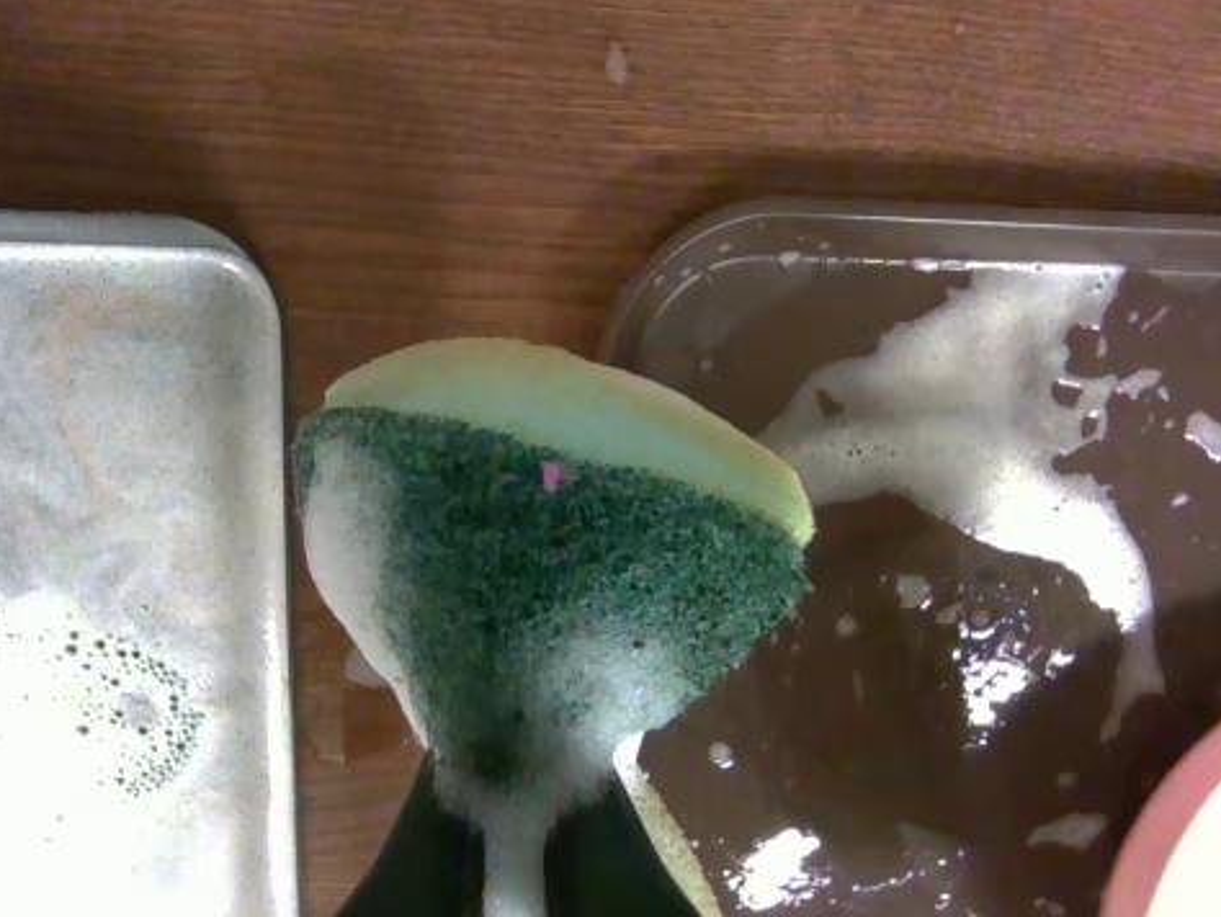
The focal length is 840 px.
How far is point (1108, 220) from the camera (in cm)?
23.2
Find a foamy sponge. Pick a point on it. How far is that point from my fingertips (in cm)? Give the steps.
Where the fingertips would meet: at (516, 750), depth ≈ 9.5 cm
Foamy sponge: at (560, 529), depth ≈ 7.4 cm
Forward = object depth - fingertip depth = 7.4 - 9.5 = -2.1 cm
Right of the fingertips ≈ 0.4 cm
Down from the fingertips ≈ -2.7 cm
Straight-line distance = √(forward² + right² + down²) = √((-2.1)² + 0.4² + (-2.7)²) = 3.4 cm
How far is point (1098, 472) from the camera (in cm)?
25.1
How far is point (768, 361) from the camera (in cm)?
23.4
